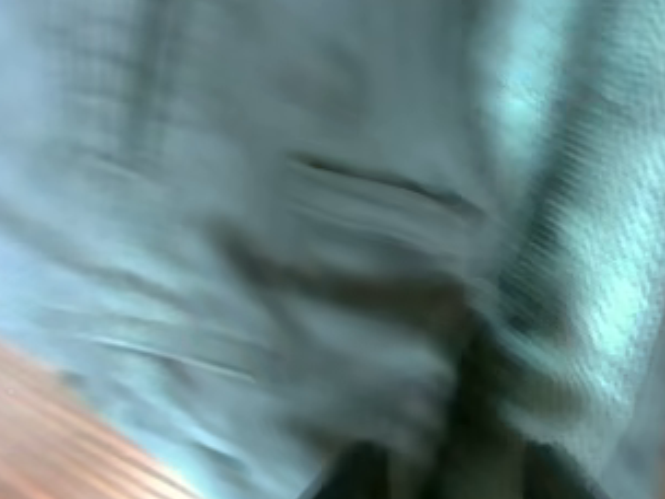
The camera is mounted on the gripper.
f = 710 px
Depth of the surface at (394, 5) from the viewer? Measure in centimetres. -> 17.1 cm
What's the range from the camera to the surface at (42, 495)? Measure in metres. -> 0.352 m
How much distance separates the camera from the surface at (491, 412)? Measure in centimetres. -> 19.1 cm
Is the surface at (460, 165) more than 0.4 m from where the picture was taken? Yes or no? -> no
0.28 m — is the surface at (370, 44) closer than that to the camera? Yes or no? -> yes
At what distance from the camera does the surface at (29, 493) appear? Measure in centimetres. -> 35.9 cm
